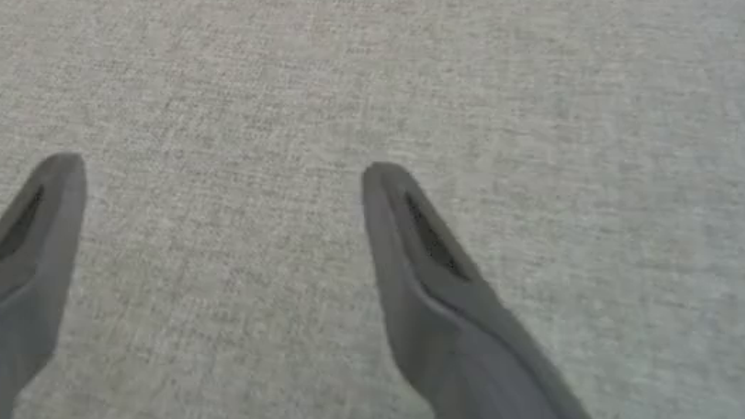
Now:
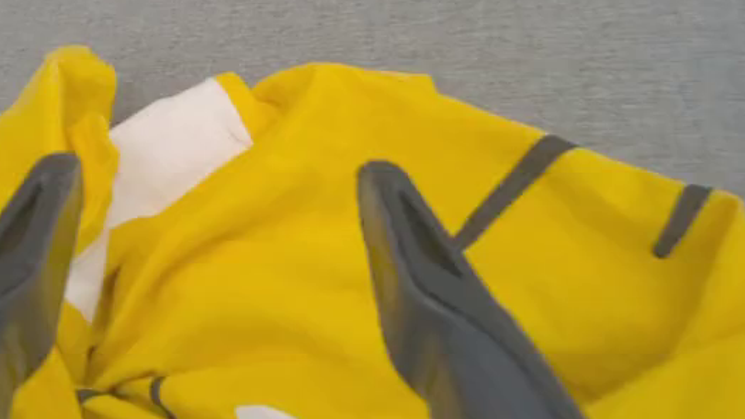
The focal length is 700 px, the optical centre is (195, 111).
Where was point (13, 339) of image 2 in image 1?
on the gripper
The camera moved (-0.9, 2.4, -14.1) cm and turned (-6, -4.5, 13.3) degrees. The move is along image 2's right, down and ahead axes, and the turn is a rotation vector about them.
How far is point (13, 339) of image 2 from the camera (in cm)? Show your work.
Match in image 1: it moves with the camera, so can't triangulate
Estimated depth: about 8.0 cm
